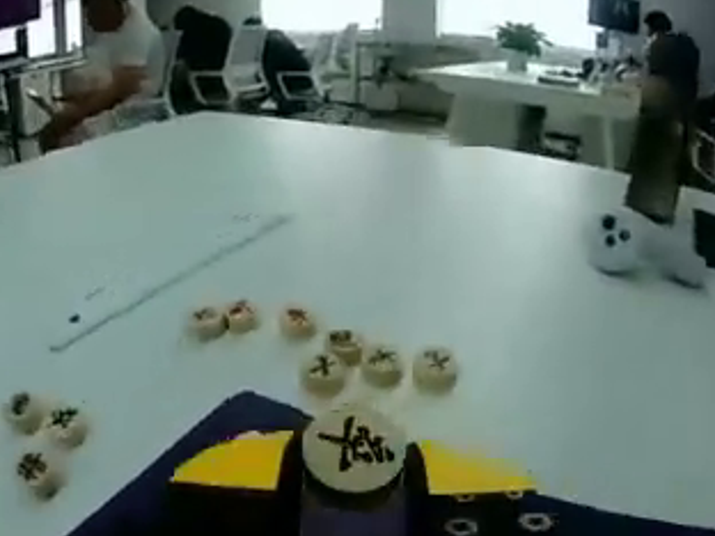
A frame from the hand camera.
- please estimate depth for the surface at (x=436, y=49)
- roughly 4.395 m
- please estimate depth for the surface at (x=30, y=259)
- roughly 0.411 m
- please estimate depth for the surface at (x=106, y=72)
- roughly 1.974 m
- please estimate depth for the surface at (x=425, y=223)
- roughly 0.513 m
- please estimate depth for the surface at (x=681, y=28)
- roughly 3.246 m
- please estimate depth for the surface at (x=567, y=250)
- roughly 0.463 m
